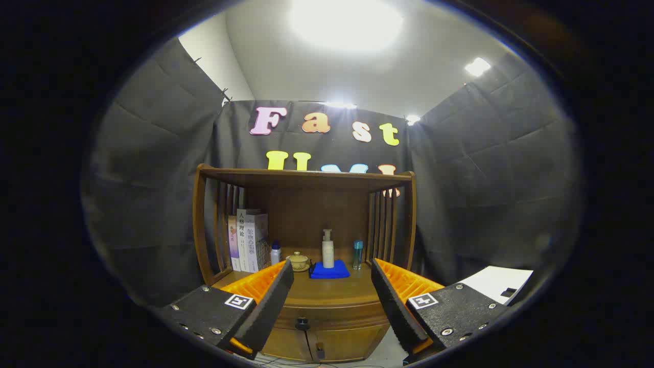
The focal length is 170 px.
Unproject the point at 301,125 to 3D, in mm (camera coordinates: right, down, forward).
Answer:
(-214, -531, 1092)

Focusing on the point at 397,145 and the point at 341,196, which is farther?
the point at 397,145

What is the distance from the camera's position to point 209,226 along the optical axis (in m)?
0.819

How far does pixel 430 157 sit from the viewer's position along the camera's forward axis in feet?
3.684

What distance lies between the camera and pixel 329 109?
113.3 centimetres

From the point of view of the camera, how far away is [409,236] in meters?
0.369

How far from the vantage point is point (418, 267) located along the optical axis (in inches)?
40.48

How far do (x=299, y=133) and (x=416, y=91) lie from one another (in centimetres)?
212.5

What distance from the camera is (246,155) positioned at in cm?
102.9

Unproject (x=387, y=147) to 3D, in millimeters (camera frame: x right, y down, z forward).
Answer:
(400, -356, 1133)

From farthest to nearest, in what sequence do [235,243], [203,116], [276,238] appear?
[203,116]
[276,238]
[235,243]

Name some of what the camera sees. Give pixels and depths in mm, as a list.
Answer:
- wooden cabinet [327,312]: 324 mm
- small white bottle [275,253]: 548 mm
- white pump bottle [327,248]: 611 mm
- blue folded cloth [330,271]: 552 mm
- lidded tea bowl [297,261]: 556 mm
- teal bottle [357,254]: 615 mm

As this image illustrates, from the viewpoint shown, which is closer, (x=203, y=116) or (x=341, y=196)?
(x=341, y=196)

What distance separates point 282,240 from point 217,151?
0.912 m

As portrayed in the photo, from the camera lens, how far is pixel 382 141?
113.5 centimetres

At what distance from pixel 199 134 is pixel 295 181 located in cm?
107.0

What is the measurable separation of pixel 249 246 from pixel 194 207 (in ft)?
0.828

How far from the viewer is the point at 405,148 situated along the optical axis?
3.792 ft
